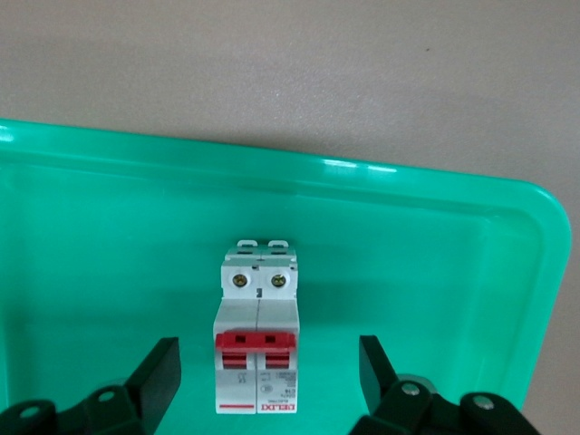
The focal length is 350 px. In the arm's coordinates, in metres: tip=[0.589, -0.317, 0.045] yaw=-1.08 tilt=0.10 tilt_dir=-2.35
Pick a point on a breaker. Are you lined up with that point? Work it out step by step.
Breaker: at (256, 325)
Spot straight below the gripper: (269, 346)
Gap right in the image ≈ -0.003 m
Gap up in the image ≈ 0.021 m
Image right, in the arm's axes = (cos(yaw), sin(yaw)) = (cos(-1.08), sin(-1.08)) = (0.471, -0.882)
Image up, in the arm's axes = (-sin(yaw), cos(yaw)) = (0.882, 0.471)
Move = gap right × image right + gap up × image up = -0.003 × (0.471, -0.882) + 0.021 × (0.882, 0.471) = (0.017, 0.013) m
Goal = tip + move = (0.589, -0.317) + (0.017, 0.013) = (0.606, -0.304) m
Length of the move = √(0.017² + 0.013²) = 0.021 m
Lined up (within 0.02 m)? 0.021 ≥ 0.02, so no
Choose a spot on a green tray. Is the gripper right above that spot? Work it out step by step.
Green tray: at (441, 263)
Spot straight below the gripper: (269, 346)
Gap right in the image ≈ 0.102 m
Gap up in the image ≈ 0.023 m
Image right, in the arm's axes = (cos(yaw), sin(yaw)) = (cos(-1.08), sin(-1.08)) = (0.471, -0.882)
Image up, in the arm's axes = (-sin(yaw), cos(yaw)) = (0.882, 0.471)
Move = gap right × image right + gap up × image up = 0.102 × (0.471, -0.882) + 0.023 × (0.882, 0.471) = (0.068, -0.079) m
Goal = tip + move = (0.589, -0.317) + (0.068, -0.079) = (0.657, -0.396) m
Length of the move = √(0.068² + (-0.079)²) = 0.104 m
Lined up (within 0.02 m)? 0.104 ≥ 0.02, so no
